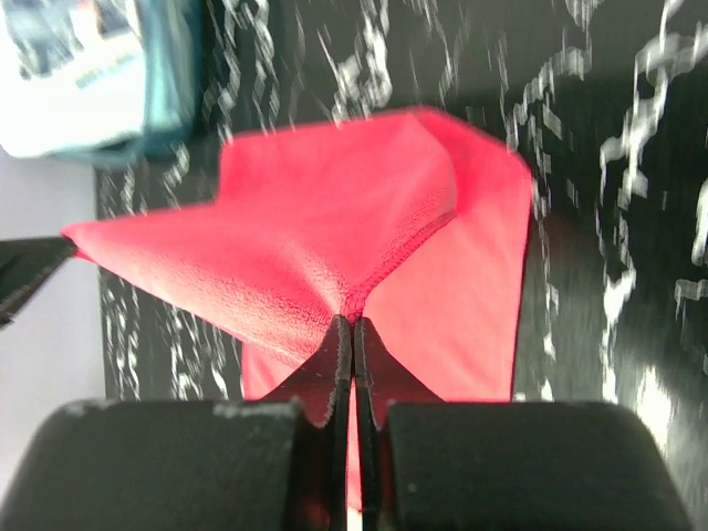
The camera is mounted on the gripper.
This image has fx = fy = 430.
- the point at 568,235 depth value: 278 mm.
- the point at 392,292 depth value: 354 mm.
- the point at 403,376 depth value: 92 mm.
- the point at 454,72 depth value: 310 mm.
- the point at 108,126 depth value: 499 mm.
